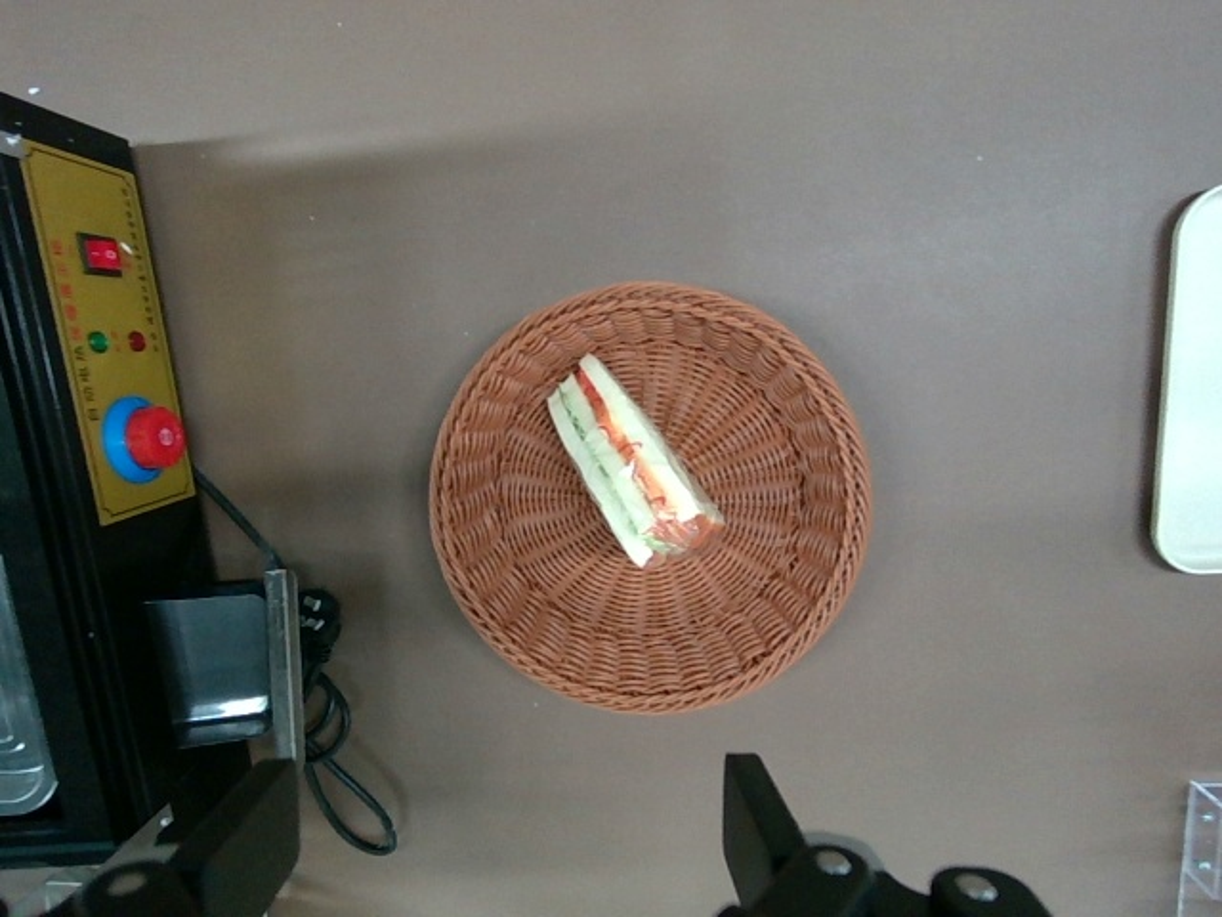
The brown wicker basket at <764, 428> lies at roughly 51.7 cm from the camera.
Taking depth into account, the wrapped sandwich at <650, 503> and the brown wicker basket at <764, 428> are 13.5 cm apart.
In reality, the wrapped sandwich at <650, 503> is 5.2 cm wide.
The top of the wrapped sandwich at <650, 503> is 13.1 cm above the table.
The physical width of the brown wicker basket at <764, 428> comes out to 29.0 cm.
